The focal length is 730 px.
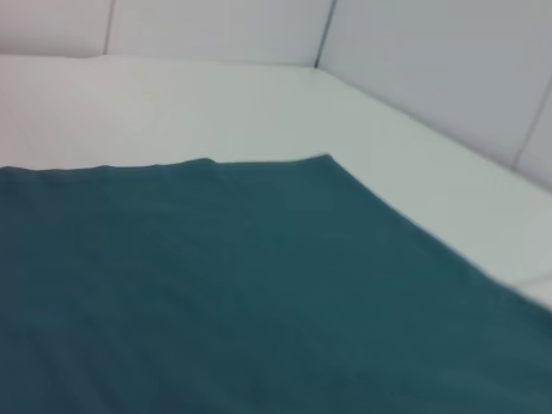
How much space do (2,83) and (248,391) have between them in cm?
50.1

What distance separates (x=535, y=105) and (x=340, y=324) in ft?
1.817

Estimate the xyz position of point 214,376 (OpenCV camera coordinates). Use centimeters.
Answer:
(-3.6, 10.0, 42.9)

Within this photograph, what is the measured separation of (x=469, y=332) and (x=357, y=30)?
69.7 cm

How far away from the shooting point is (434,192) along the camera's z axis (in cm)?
81.7

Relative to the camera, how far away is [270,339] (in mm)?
476

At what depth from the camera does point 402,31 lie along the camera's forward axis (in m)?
1.077

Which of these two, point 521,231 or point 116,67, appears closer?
point 521,231

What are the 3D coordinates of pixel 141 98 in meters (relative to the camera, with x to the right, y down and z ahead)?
(-0.154, -0.125, 0.843)

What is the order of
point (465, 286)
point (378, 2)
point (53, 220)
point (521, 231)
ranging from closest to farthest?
point (53, 220)
point (465, 286)
point (521, 231)
point (378, 2)

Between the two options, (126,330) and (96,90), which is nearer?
(126,330)

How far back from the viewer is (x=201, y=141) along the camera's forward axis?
2.533ft

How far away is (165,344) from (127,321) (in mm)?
30

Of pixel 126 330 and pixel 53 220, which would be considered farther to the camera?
pixel 53 220

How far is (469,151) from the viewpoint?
39.46 inches

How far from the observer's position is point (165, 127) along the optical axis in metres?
0.781

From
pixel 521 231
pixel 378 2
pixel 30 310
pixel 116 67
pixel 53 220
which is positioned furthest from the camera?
pixel 378 2

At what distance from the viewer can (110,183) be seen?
623mm

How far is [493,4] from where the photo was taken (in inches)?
37.91

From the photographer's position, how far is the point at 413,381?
0.472m

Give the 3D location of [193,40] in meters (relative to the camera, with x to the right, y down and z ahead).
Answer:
(-0.115, -0.233, 1.023)

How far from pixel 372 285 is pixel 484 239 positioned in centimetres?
20.1

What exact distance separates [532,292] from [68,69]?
56.8 cm
